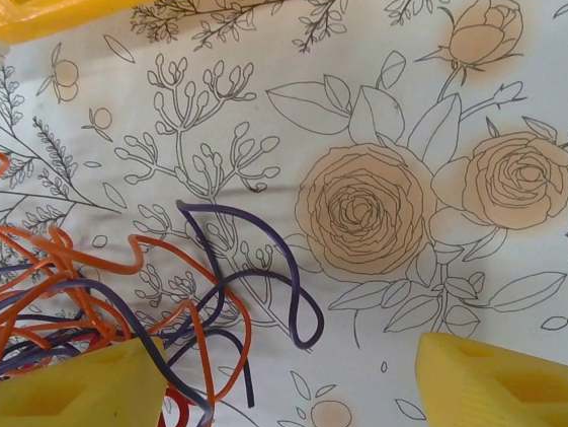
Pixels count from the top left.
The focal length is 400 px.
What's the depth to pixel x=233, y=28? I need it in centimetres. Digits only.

11.6

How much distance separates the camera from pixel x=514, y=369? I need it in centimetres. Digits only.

7.2

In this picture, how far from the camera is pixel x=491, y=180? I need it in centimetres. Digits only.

10.5

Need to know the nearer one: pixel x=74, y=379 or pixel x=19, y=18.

pixel x=74, y=379

